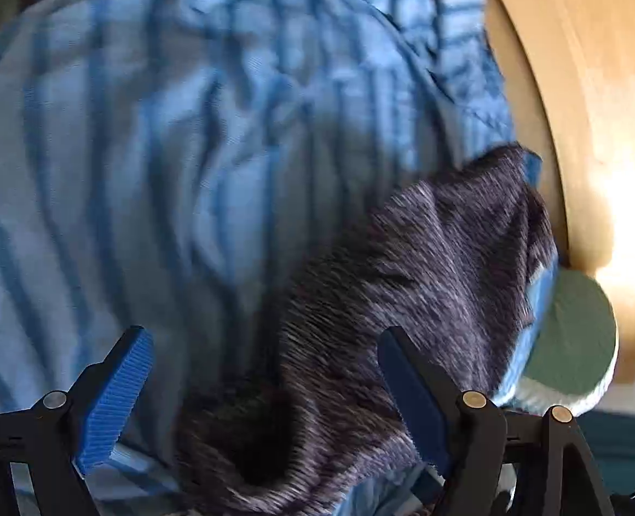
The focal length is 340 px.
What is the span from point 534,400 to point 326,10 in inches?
29.24

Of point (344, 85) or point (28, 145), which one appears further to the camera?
point (344, 85)

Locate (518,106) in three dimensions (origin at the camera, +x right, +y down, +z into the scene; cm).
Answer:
(37.4, -25.9, 48.5)

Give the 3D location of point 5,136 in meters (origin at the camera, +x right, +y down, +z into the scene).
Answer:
(-0.168, -0.065, 0.115)

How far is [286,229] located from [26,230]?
175 millimetres

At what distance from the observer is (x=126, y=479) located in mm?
168

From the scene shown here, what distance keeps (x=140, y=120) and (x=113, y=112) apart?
0.70 inches

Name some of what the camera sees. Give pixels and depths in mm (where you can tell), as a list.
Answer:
- green cushion [572,330]
- wooden headboard [588,83]
- blue striped cloth [107,149]: 155 mm
- dark purple speckled knit garment [408,303]

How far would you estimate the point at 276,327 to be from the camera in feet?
0.792

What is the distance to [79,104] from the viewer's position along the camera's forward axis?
5.55 inches

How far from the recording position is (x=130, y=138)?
0.163 meters

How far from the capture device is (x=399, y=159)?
0.330 metres

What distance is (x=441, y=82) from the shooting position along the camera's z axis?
0.349 m

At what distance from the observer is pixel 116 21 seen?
0.485ft

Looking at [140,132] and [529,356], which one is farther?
[529,356]

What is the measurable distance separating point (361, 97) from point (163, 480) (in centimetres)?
35.2

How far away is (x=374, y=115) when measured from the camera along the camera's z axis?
295 mm

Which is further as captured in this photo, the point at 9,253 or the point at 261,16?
the point at 261,16
